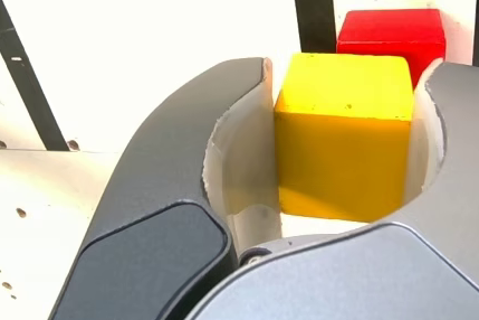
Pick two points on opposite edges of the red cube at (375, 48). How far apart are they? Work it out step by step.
Actual size ≈ 3.9 cm
Edges: (337, 48), (444, 48)
Size in pixels = 444 − 337 = 107 px
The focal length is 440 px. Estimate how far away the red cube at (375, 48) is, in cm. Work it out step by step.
Depth = focal length × actual size / size in pixels = 440 × 3.9 / 107 = 16.0 cm
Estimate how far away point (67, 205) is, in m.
0.326
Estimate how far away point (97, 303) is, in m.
0.061
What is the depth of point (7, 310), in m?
0.435
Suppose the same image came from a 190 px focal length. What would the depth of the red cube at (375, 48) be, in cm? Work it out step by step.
Depth = focal length × actual size / size in pixels = 190 × 3.9 / 107 = 6.9 cm
